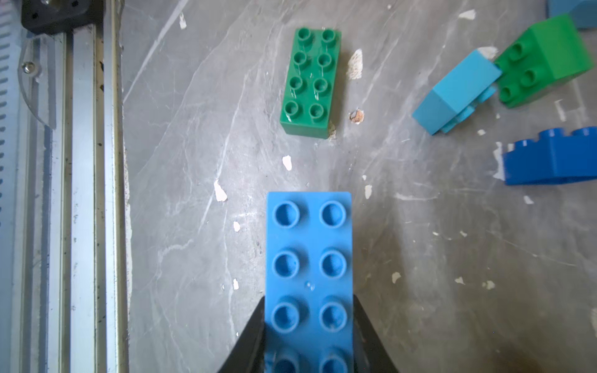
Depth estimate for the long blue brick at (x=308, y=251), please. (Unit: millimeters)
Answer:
~70 millimeters
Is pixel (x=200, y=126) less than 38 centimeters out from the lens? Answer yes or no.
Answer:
Yes
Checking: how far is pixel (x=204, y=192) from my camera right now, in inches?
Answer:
~6.4 inches
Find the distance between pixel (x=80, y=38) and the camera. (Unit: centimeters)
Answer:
~19.2 centimeters
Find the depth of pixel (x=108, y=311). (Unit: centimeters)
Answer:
~15.7 centimeters
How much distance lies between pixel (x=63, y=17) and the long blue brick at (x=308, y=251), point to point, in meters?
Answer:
~0.289 meters
